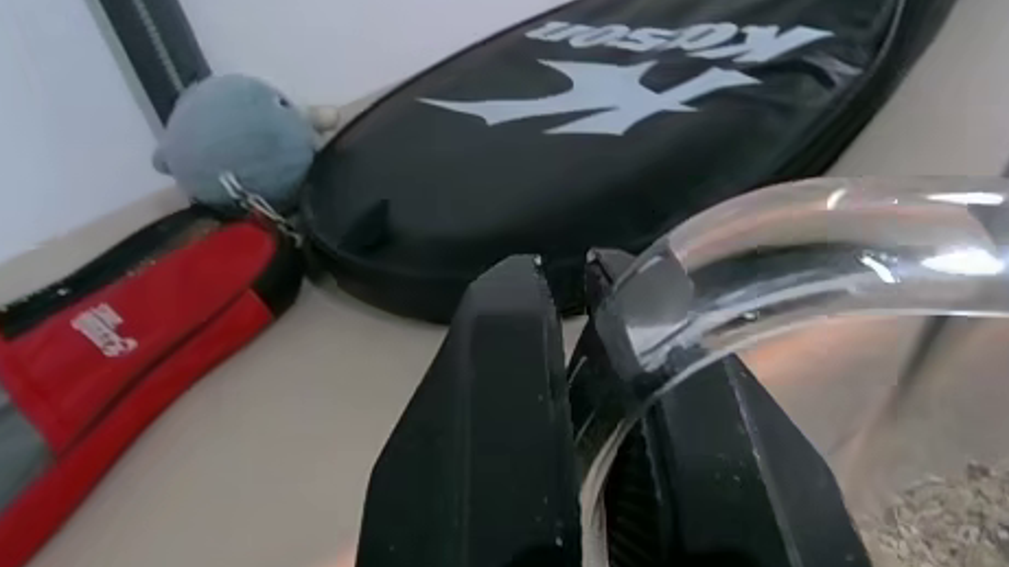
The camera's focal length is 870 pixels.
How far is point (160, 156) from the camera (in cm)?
43.0
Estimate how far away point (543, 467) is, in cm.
6.1
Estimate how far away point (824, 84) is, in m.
0.331
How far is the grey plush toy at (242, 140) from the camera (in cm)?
40.6
